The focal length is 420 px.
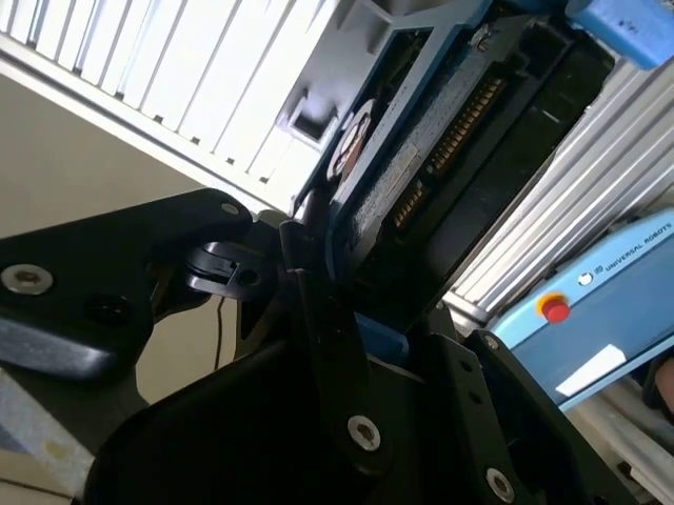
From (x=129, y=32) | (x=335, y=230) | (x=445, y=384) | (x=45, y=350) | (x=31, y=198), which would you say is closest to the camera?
(x=45, y=350)

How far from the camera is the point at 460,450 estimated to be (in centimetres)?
7.6

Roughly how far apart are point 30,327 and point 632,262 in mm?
575

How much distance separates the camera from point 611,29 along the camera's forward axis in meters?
0.083

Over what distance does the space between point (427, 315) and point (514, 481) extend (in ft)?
0.174

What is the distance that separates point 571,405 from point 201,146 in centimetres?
62.0

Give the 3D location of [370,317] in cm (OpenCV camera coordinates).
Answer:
(1.0, 1.8, 11.5)

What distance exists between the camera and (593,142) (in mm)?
443

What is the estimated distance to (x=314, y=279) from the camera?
0.103m

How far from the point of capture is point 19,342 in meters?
0.062

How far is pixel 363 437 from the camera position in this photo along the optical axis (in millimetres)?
70

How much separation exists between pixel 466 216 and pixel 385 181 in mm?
28

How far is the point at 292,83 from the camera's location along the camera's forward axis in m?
0.408

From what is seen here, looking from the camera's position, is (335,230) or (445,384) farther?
(335,230)

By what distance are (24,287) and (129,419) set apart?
27mm

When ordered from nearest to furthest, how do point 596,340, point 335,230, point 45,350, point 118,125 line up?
point 45,350, point 335,230, point 118,125, point 596,340

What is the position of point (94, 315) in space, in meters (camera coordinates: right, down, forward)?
(-0.040, 0.011, 0.068)

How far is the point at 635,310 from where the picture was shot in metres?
0.523

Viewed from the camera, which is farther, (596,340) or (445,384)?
(596,340)

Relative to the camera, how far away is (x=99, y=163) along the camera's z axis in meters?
0.446

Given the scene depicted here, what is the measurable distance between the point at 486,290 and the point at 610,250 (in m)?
0.147

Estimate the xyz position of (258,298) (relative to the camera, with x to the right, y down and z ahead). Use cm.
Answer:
(-2.1, 1.3, 11.6)

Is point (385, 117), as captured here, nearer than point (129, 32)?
Yes
